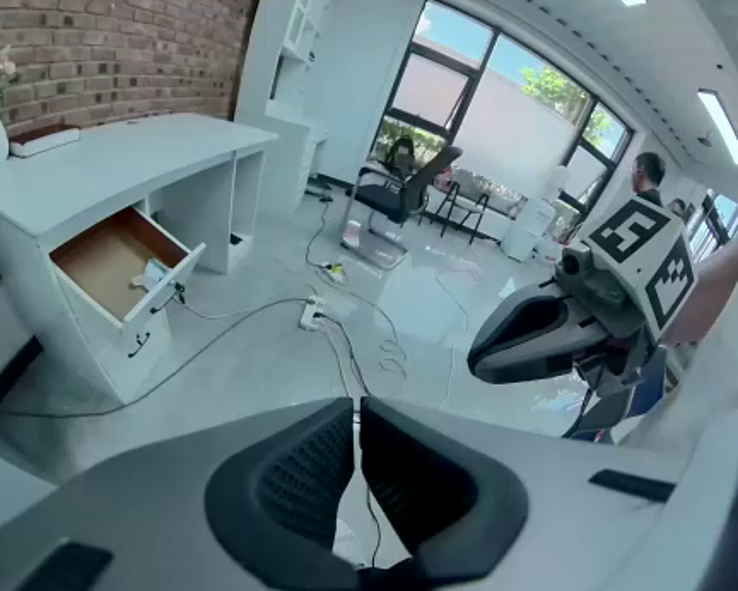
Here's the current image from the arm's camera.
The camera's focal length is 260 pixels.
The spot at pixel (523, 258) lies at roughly 128 in from the camera.
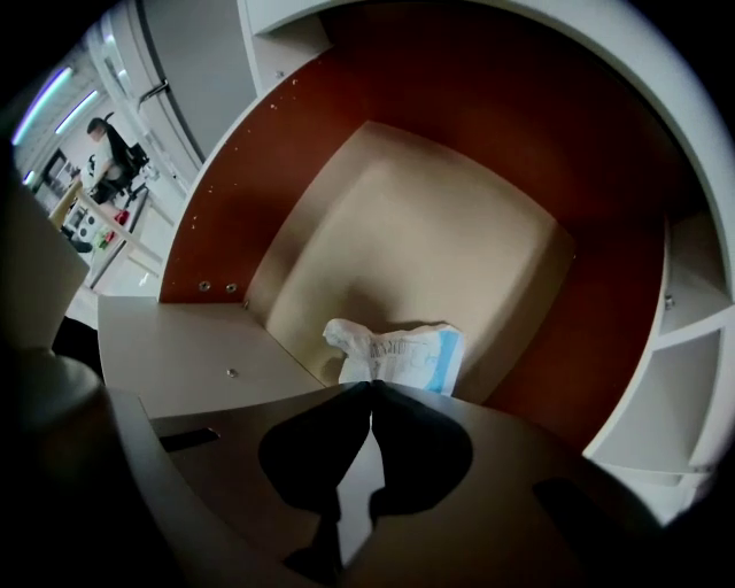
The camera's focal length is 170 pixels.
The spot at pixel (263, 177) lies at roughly 5 in from the camera.
